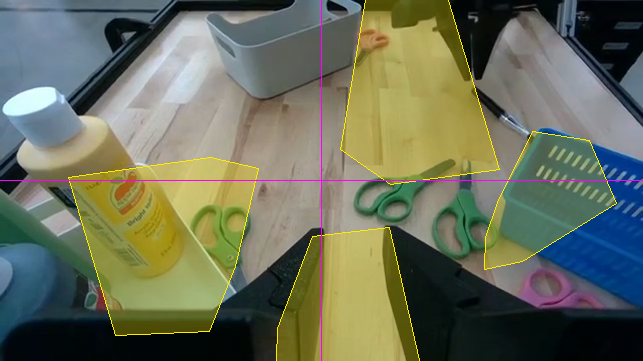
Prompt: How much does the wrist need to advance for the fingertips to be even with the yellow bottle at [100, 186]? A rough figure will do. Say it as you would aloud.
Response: Eighty-six millimetres

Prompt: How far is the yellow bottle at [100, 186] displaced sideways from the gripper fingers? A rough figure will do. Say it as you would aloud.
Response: Left by one hundred forty-six millimetres

